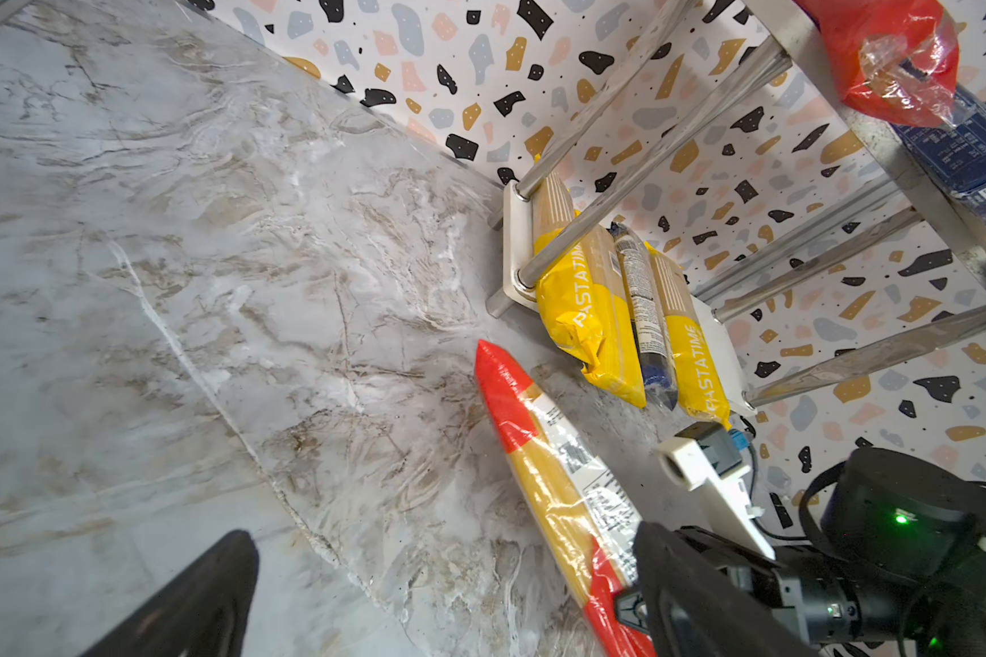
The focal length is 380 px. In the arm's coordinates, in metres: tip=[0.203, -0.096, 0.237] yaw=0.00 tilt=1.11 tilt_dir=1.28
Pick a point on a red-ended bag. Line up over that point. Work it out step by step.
Red-ended bag: at (884, 25)
Where the gripper would land: (273, 584)
Offset right in the image: about 0.196 m
Offset up in the image: about 0.232 m
Image right, in the arm's axes = (cos(yaw), sin(yaw)) = (cos(0.00), sin(0.00)) = (1.000, 0.000)
Image up, in the arm's axes = (-sin(yaw), cos(yaw)) = (0.000, 1.000)
Move = offset right * image right + offset up * image up = 0.196 * (1.000, 0.000) + 0.232 * (0.000, 1.000) = (0.196, 0.232) m
Goal = tip + move = (0.203, -0.096) + (0.196, 0.232) = (0.399, 0.136) m
Distance to move = sqrt(0.196^2 + 0.232^2) = 0.304 m
Lined up to begin with (within 0.02 m)? 0.304 >= 0.02, so no
